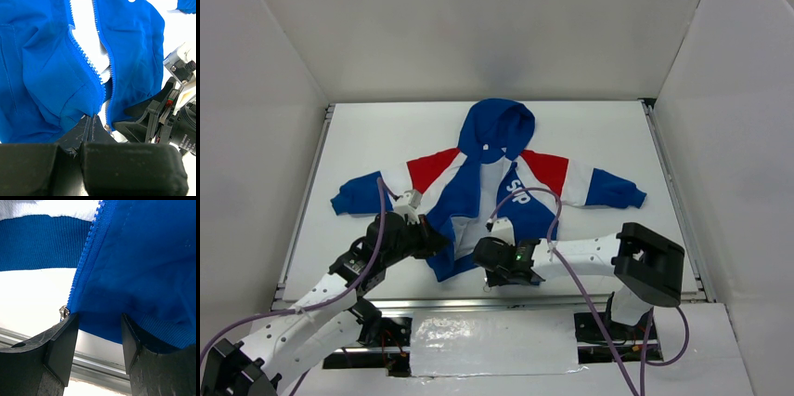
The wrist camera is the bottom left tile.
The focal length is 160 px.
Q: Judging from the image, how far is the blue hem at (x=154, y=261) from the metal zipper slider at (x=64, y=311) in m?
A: roughly 0.091 meters
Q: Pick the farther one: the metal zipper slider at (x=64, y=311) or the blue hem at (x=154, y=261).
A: the metal zipper slider
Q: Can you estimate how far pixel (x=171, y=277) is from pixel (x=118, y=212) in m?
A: roughly 0.061 meters
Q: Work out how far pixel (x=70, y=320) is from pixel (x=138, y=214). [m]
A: roughly 0.089 meters
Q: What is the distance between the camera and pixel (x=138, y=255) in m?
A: roughly 0.113 meters
